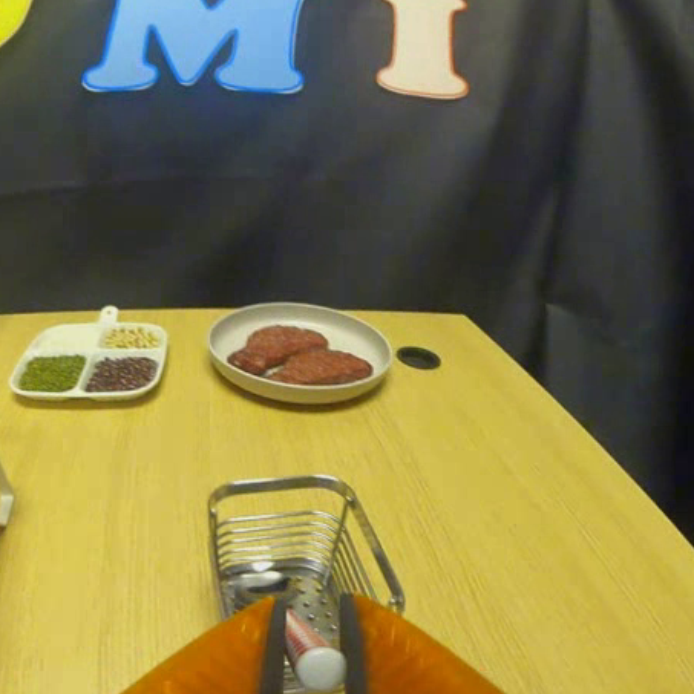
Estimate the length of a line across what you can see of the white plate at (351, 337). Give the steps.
Actual size ≈ 18.7 cm
Opposite edges: (212, 352), (389, 352)
Apparent size = 389 − 212 = 177 px
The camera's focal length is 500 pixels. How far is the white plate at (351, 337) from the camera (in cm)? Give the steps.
Depth = focal length × actual size ÷ apparent size = 500 × 18.7 ÷ 177 = 52.8 cm
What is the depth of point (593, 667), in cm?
22.1
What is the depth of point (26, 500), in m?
0.311
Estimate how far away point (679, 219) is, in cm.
62.7
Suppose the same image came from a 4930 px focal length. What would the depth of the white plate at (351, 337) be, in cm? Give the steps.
Depth = focal length × actual size ÷ apparent size = 4930 × 18.7 ÷ 177 = 520.9 cm
